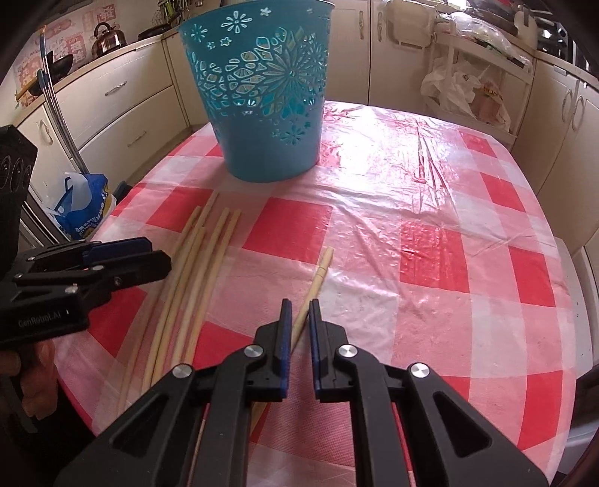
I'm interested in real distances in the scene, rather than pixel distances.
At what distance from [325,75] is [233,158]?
4.30 inches

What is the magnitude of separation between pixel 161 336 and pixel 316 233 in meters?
0.129

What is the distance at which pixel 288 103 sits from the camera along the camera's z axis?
0.470 feet

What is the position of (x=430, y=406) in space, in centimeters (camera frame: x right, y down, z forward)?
(3.8, 4.5, 4.8)

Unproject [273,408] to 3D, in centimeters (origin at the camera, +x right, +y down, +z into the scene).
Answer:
(-1.4, 8.0, 9.7)

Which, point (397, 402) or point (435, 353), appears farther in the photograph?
point (435, 353)

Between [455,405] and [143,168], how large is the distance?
4.708ft

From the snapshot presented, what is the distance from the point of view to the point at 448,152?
0.225 metres

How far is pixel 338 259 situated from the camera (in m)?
0.150

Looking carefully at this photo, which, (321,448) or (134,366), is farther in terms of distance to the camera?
(134,366)

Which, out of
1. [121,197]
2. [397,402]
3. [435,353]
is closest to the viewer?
[397,402]

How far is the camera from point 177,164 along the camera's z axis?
0.795 feet

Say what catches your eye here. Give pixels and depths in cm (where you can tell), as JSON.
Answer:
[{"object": "blue-and-white bag", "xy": [80, 202]}, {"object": "teal cut-out basket", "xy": [262, 112], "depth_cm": 14.4}, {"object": "red-and-white checked tablecloth", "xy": [431, 262], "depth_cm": 14.2}]

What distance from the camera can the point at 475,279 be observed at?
129 mm

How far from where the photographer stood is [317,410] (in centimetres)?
9.6

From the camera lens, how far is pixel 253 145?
0.559ft

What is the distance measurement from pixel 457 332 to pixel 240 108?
208mm

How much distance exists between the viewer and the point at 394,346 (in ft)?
0.368
